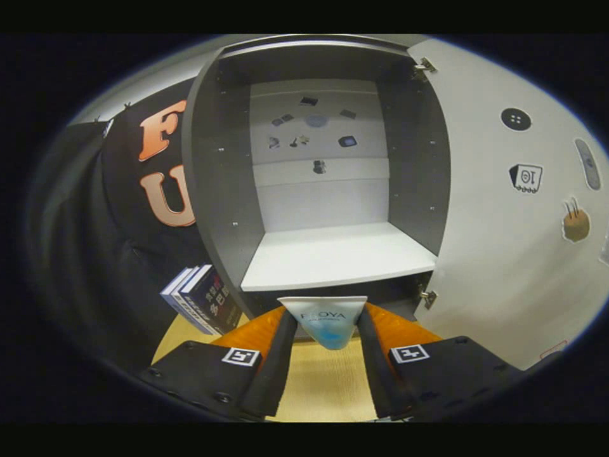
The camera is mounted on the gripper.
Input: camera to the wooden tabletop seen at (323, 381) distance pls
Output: Approximately 36.8 cm.
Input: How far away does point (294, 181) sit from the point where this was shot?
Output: Approximately 56.4 cm.
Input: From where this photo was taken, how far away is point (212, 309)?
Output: Approximately 49.4 cm.
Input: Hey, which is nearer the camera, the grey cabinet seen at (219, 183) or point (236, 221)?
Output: The grey cabinet seen at (219, 183).
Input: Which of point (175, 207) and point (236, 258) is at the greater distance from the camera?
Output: Point (175, 207).
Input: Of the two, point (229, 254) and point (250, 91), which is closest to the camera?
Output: Point (229, 254).
